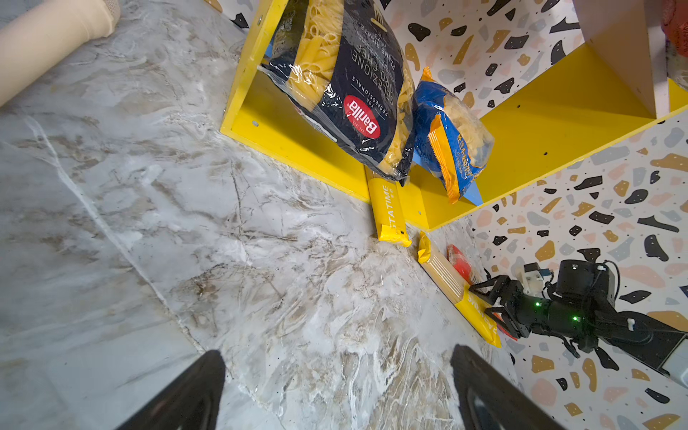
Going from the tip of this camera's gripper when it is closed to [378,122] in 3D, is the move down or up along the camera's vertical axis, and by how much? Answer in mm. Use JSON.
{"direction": "up", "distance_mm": 166}

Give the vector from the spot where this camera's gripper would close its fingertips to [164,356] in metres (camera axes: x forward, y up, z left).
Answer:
(0.125, -0.059, 0.158)

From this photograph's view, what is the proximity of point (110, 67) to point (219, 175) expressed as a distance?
0.532ft

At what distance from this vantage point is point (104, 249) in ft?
0.723

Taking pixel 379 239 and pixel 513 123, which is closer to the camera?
pixel 379 239

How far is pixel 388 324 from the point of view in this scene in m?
0.410

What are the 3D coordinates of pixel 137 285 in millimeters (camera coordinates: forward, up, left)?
(225, -51, 189)

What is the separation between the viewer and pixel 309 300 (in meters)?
0.332

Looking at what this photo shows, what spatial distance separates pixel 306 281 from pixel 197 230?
0.149 metres

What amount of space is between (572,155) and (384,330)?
0.426 metres

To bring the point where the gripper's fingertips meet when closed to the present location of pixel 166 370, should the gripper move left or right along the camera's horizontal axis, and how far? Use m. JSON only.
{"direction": "left", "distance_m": 0.154}

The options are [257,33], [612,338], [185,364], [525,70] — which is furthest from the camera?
[525,70]

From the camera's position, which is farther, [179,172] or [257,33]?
[179,172]

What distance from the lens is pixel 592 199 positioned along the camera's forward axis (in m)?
0.668

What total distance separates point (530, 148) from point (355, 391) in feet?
1.693

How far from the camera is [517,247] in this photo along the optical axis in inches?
30.42

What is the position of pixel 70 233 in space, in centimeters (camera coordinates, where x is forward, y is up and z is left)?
(21.1, -0.5, 23.5)

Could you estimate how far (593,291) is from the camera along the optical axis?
0.400m

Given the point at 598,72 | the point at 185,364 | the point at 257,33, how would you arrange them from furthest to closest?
the point at 598,72
the point at 257,33
the point at 185,364

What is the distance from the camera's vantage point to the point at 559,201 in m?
0.725

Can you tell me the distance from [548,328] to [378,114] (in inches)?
18.45

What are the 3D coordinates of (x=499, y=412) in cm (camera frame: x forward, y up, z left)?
(6.7, -4.8, -4.4)

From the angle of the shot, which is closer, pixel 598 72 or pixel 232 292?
pixel 232 292

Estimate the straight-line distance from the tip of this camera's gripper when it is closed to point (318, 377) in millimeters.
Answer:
241

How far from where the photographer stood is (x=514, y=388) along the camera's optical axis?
0.070 m

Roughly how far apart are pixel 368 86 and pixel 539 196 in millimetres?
782

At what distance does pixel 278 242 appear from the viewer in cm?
33.7
